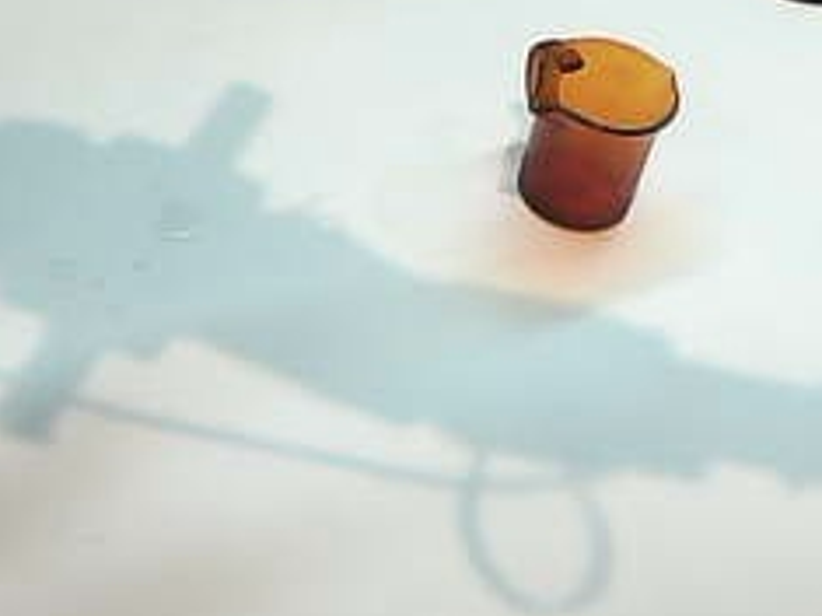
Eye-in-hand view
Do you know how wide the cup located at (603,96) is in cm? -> About 4.9 centimetres
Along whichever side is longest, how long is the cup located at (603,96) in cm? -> About 7.9 centimetres
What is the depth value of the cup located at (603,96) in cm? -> About 65.5 centimetres
